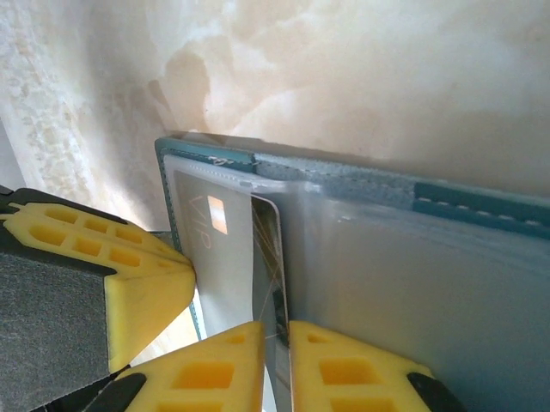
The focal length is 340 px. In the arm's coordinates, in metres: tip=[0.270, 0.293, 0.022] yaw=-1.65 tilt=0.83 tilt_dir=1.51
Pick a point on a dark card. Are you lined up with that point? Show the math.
Dark card: at (268, 258)
Going straight down, the gripper lands at: (285, 331)
Offset right in the picture ≈ -0.008 m
Offset up in the picture ≈ 0.020 m
Picture right, in the arm's axes = (cos(yaw), sin(yaw)) = (cos(-1.65), sin(-1.65)) = (-0.079, -0.997)
Picture up, in the arm's axes = (-sin(yaw), cos(yaw)) = (0.997, -0.079)
Move = offset right * picture right + offset up * picture up = -0.008 * (-0.079, -0.997) + 0.020 * (0.997, -0.079) = (0.021, 0.006) m
New position = tip + move = (0.270, 0.293) + (0.021, 0.006) = (0.291, 0.299) m
Length of the move = sqrt(0.021^2 + 0.006^2) = 0.022 m
Lined up (within 0.02 m)? 0.022 >= 0.02, so no
